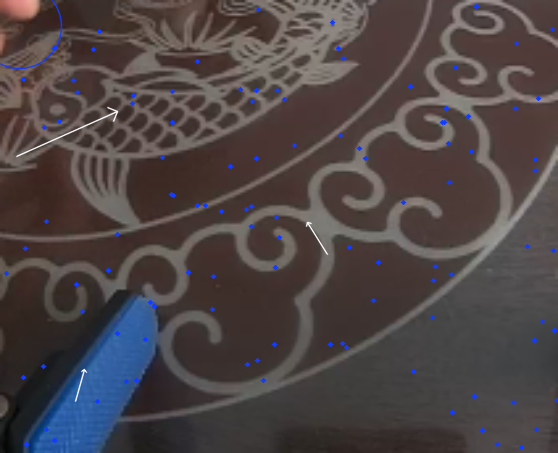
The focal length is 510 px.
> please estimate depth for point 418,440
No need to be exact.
~0.10 metres
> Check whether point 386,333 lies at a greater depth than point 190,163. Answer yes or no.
No
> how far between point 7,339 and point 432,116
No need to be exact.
~0.14 metres
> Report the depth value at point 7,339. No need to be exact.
~0.13 metres
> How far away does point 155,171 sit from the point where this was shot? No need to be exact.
~0.15 metres
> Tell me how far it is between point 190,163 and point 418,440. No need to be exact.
~0.10 metres
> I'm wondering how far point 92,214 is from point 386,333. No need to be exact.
~0.09 metres
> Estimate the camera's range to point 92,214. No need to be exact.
~0.14 metres
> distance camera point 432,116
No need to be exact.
~0.14 metres
